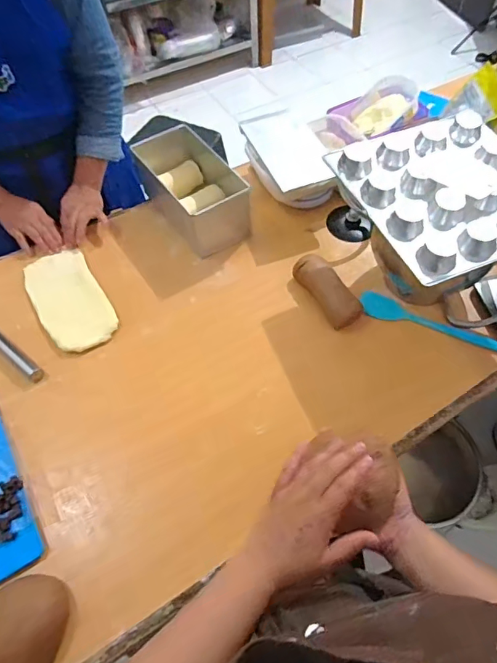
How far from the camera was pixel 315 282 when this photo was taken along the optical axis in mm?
835

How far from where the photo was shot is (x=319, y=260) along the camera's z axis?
33.10 inches

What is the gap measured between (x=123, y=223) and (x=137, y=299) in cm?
19.4

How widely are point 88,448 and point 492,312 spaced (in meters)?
0.715

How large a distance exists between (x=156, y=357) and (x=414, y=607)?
60.7cm

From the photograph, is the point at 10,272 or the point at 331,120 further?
the point at 331,120

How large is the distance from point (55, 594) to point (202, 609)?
0.307 meters

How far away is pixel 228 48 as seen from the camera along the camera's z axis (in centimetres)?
237.8

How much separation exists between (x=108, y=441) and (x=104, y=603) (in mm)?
218

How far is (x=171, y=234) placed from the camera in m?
0.954

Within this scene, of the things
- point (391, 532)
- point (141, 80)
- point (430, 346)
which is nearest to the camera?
point (391, 532)

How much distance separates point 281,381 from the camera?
29.72 inches

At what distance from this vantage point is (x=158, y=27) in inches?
85.73

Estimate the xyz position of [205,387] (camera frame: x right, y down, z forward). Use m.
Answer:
(-0.068, 0.093, 0.774)

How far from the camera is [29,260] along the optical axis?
93.0 centimetres

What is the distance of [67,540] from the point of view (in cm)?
64.9

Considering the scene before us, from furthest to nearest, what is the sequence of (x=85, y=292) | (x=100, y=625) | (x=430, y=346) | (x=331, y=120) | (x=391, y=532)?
(x=331, y=120)
(x=85, y=292)
(x=430, y=346)
(x=100, y=625)
(x=391, y=532)

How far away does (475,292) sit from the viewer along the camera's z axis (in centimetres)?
82.6

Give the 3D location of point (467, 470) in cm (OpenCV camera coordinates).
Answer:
(59.9, 37.9, 118.9)

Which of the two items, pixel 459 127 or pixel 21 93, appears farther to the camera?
pixel 21 93

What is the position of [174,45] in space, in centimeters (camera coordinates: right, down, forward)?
(-34.2, -136.8, 225.9)

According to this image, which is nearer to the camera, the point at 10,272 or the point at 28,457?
the point at 28,457

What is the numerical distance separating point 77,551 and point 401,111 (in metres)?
1.048
